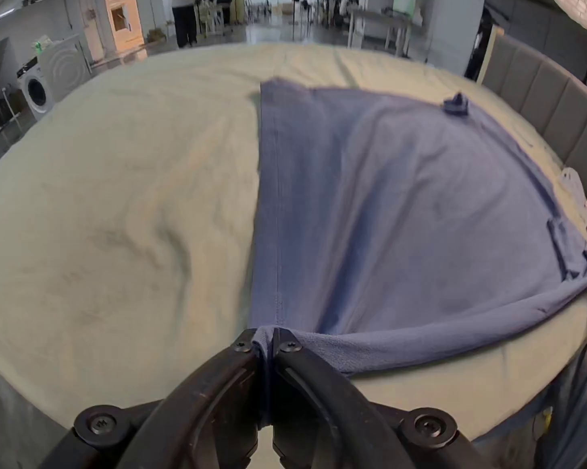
Q: What's the depth to the surface at (x=277, y=311)?
A: I'd say 14.5 cm.
Q: The surface at (x=263, y=210) is how far from the camera?
A: It's 19.5 cm away.
Q: Can you tell me which is farther away, the surface at (x=316, y=382) or the surface at (x=220, y=101)?
A: The surface at (x=220, y=101) is the more distant one.
